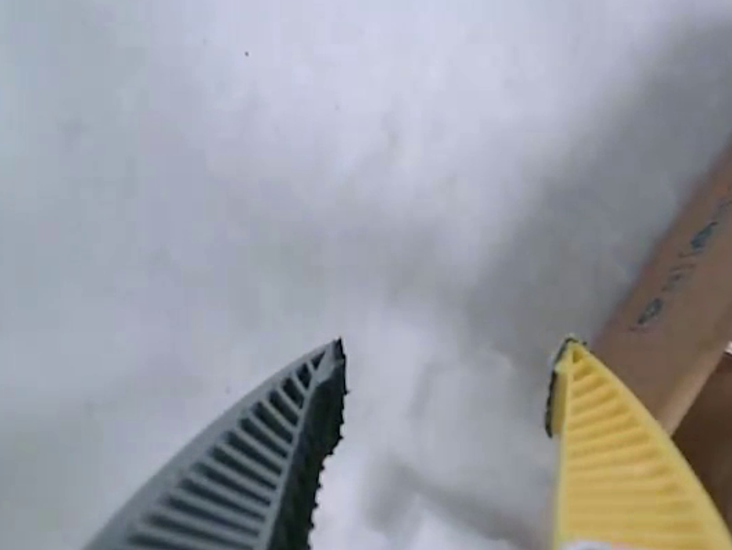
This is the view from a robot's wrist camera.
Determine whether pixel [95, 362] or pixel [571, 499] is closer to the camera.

Pixel [571, 499].

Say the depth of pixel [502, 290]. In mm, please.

Around 167 mm.

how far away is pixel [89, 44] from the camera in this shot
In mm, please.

Around 160 mm.

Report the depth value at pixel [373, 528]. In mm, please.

Around 165 mm.

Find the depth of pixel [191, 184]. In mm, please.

Around 161 mm.

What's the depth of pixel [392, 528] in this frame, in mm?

Around 165 mm.

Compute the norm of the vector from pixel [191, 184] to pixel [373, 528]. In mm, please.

Around 100 mm.

